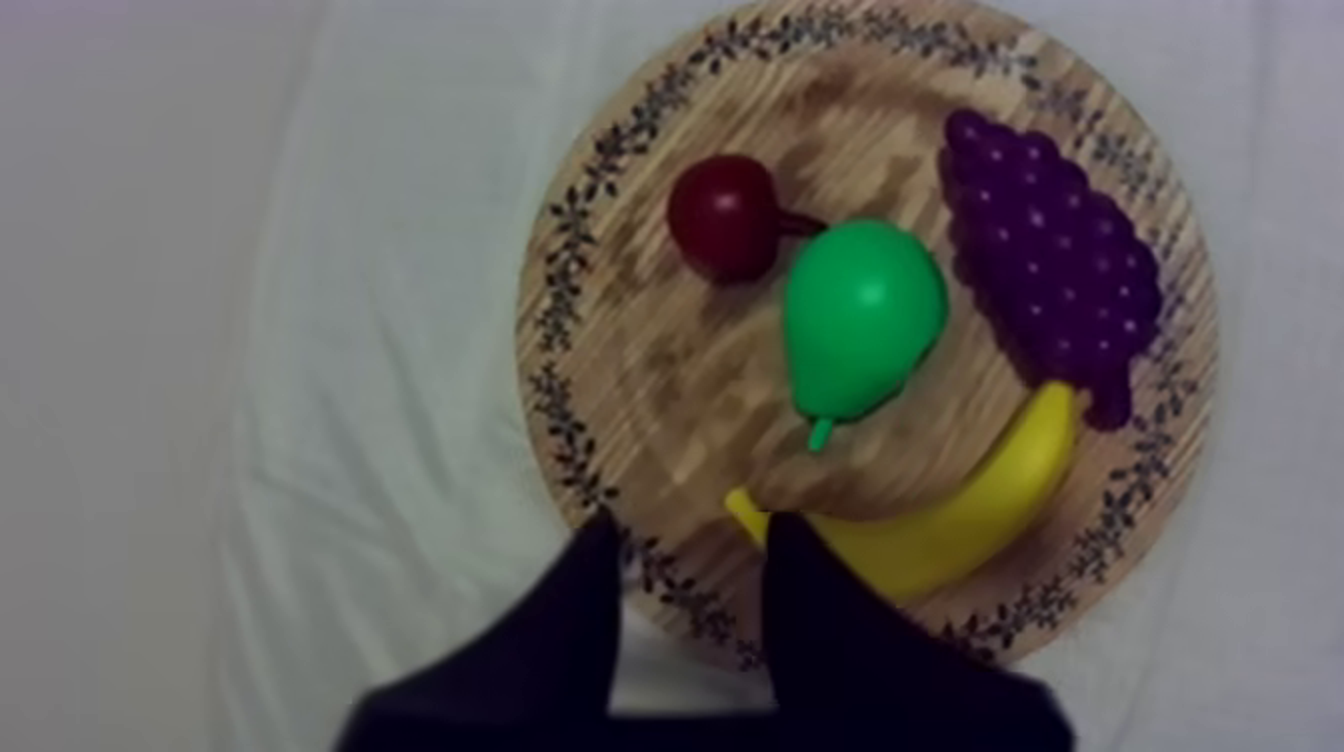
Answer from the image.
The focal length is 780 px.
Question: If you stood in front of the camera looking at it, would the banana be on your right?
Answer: no

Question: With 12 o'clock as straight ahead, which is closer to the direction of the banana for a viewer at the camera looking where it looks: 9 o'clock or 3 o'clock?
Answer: 3 o'clock

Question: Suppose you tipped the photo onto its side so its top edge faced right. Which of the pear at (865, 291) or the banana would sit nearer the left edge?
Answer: the banana

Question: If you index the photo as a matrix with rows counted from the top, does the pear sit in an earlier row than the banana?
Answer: yes

